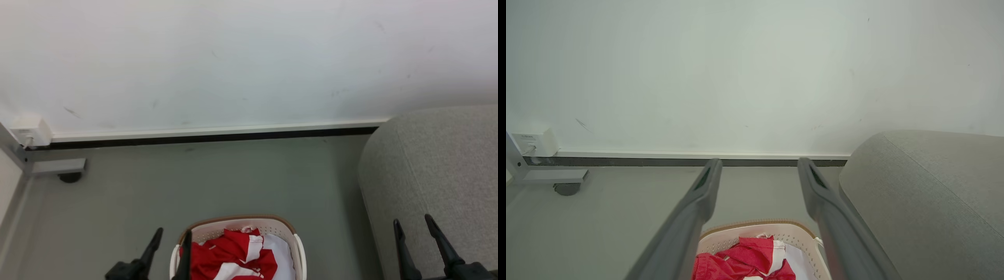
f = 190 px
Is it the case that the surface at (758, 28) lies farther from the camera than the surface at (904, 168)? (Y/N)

Y

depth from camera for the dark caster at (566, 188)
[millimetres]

567 mm

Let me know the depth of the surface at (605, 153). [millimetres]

672 mm

